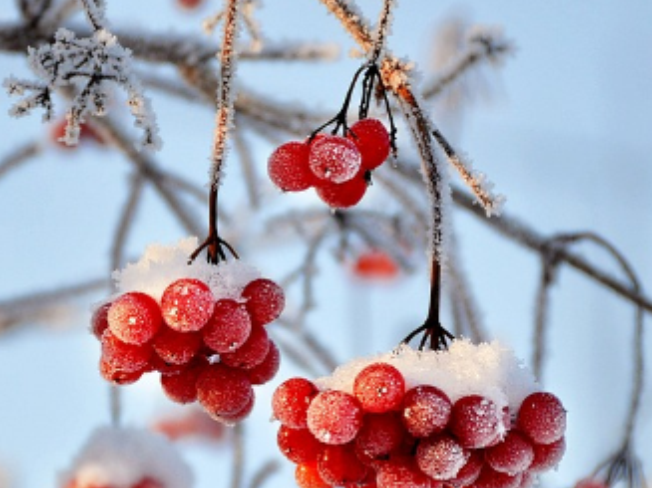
Operator: How much is the distance from point 228,287 to the berry cluster at 421,429?
Robot: 4.6 centimetres
Operator: Point 238,329 is how far from the camera?
Robot: 27.5 centimetres
Operator: Find the distance between point 427,381 and point 387,385.
Robot: 0.9 centimetres
Operator: Range to the berry cluster at 421,429?
Robot: 27.2 centimetres
